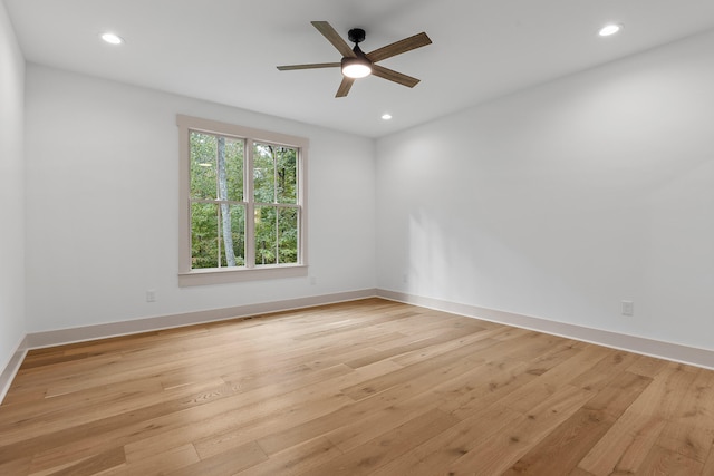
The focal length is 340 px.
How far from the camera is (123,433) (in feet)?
6.00

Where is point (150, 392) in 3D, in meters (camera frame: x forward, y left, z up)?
(2.30, 1.41, -1.06)

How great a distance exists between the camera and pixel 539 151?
3809 millimetres

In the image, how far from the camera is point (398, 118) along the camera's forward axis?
16.0ft

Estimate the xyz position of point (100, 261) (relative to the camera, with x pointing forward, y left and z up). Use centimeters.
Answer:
(354, 270, -25)

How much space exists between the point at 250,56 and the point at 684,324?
14.7ft

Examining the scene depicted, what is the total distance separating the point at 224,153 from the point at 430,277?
335 centimetres

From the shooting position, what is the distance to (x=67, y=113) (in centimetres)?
338

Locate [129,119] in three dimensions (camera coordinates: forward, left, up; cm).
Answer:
(370, 250, 130)

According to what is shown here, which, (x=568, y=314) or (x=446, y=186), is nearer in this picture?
(x=568, y=314)

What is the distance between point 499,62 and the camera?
3.27 meters

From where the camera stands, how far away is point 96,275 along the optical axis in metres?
3.51

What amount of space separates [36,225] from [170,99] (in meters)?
1.88

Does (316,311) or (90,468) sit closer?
(90,468)

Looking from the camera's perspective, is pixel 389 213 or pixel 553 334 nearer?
pixel 553 334

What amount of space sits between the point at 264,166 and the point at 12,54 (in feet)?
8.53

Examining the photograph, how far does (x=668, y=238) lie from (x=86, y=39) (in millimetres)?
5304

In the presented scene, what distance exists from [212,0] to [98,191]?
236 cm

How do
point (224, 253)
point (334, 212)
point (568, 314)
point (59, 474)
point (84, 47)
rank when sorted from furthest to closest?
point (334, 212) > point (224, 253) > point (568, 314) > point (84, 47) > point (59, 474)

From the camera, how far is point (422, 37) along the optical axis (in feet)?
7.52

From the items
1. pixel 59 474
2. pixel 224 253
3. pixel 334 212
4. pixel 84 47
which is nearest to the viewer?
pixel 59 474

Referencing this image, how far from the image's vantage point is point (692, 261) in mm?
2826

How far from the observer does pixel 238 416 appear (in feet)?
6.54
